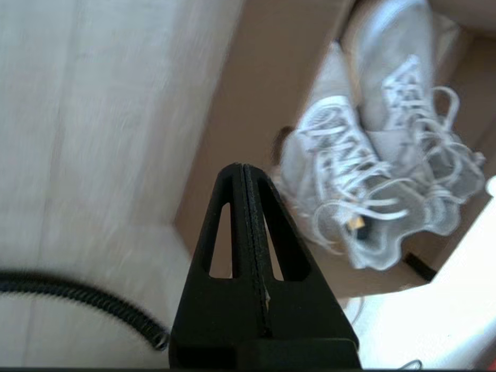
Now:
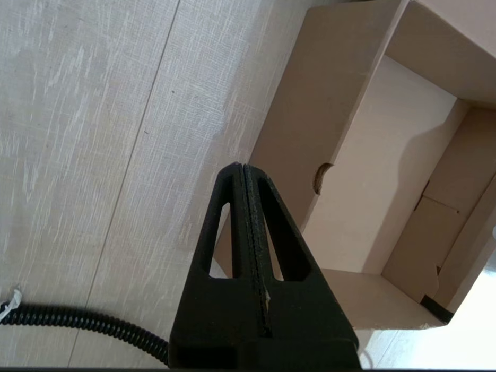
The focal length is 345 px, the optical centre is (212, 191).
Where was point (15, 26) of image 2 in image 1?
out of view
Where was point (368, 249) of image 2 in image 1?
hidden
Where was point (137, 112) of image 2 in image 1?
[64, 28]
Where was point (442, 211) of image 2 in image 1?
hidden
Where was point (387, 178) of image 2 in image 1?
hidden
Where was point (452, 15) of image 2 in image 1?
out of view
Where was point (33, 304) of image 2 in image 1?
out of view
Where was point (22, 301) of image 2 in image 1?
out of view
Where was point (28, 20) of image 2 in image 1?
out of view
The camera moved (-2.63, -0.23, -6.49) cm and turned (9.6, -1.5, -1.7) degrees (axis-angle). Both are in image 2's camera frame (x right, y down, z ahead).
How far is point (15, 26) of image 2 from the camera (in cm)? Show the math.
Same point in image 1: out of view, so can't triangulate
Depth ~ 28.4 cm
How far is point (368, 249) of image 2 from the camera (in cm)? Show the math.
Same point in image 1: hidden, so can't triangulate
Depth ~ 53.5 cm
